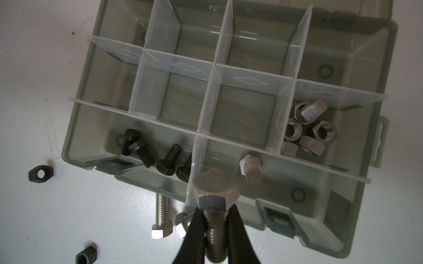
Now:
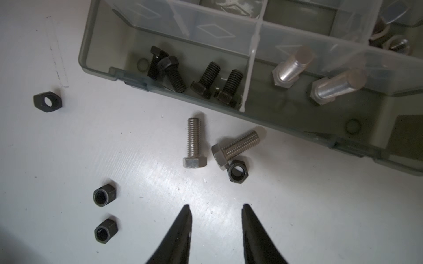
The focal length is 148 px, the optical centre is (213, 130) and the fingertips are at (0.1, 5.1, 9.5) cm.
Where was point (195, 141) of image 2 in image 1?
[162, 211]
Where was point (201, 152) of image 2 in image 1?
[168, 219]
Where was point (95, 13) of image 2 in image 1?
[77, 114]
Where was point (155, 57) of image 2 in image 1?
[127, 139]
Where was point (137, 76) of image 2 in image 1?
[107, 168]
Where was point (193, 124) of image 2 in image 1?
[160, 197]
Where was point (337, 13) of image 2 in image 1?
[276, 100]
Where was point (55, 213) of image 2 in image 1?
out of view
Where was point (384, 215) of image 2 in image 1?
out of view
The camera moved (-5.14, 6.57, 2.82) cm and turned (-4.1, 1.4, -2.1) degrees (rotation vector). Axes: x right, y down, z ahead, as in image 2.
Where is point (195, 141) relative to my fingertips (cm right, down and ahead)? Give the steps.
In image 1: (162, 211)
Lens distortion: small, but non-square pixels can throw off triangulation
Estimated depth ≈ 15.5 cm
Right of the camera = (x - centre x) * depth / focal length = (195 - 213) * 15.5 / 148 = -1.9 cm
Down from the camera = (y - centre y) * depth / focal length = (141 - 130) * 15.5 / 148 = 1.2 cm
From the fingertips = (right, down, depth) - fingertips = (-1.9, 1.2, 15.5) - (0.1, 5.1, 9.5) = (-2.0, -3.9, 6.0) cm
Is that point where the fingertips would close? no
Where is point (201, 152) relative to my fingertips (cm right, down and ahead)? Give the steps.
In image 1: (168, 219)
Lens distortion: small, but non-square pixels can throw off triangulation
Estimated depth ≈ 16.0 cm
Right of the camera ≈ -1.4 cm
Down from the camera ≈ 2.2 cm
From the fingertips = (right, down, depth) - fingertips = (-1.4, 2.2, 16.0) - (0.1, 5.1, 9.5) = (-1.5, -2.9, 6.5) cm
Is that point where the fingertips would close? no
